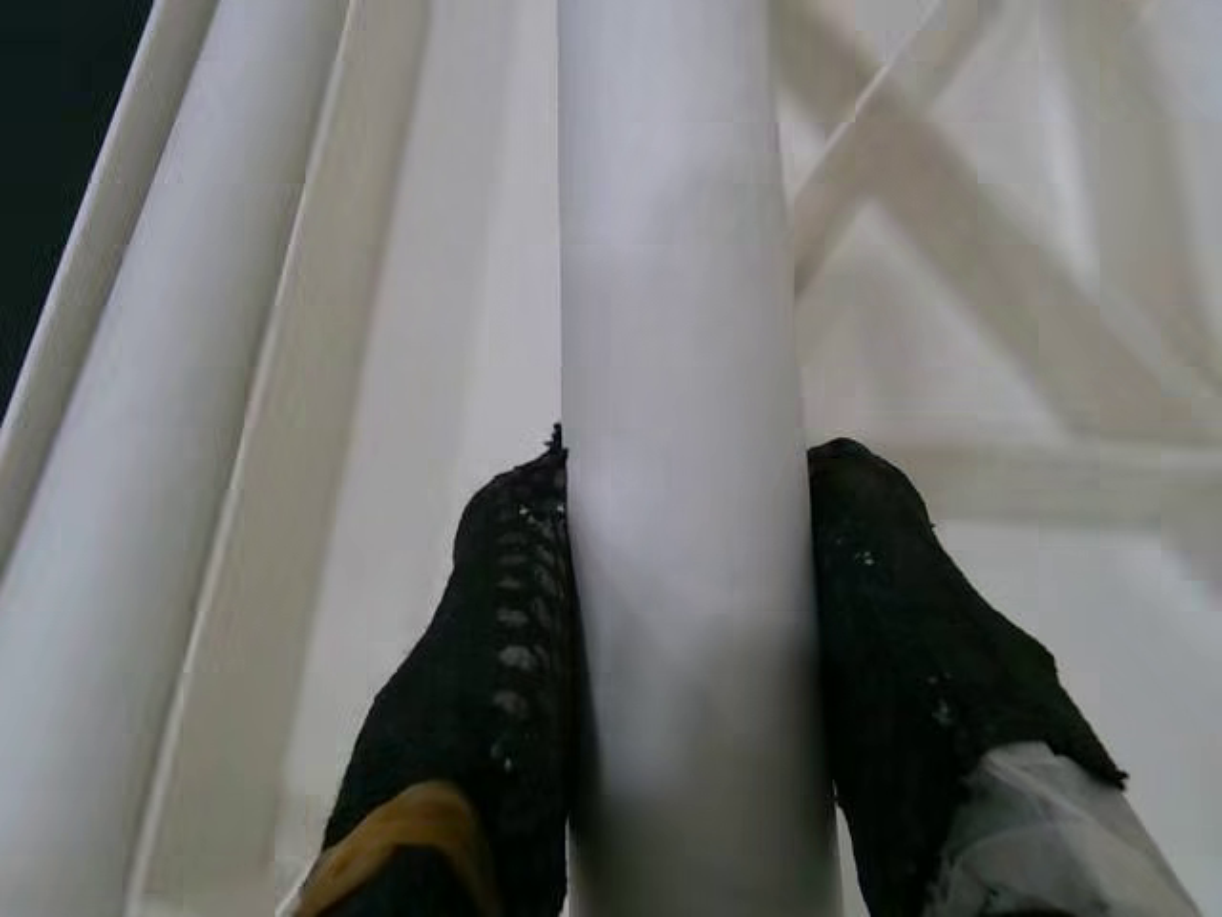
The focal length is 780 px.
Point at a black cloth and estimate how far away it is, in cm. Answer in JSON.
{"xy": [936, 682], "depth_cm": 5.8}
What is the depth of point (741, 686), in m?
0.069
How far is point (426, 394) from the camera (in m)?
0.159
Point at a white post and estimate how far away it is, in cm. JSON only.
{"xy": [690, 501], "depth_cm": 7.3}
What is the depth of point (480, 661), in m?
0.061
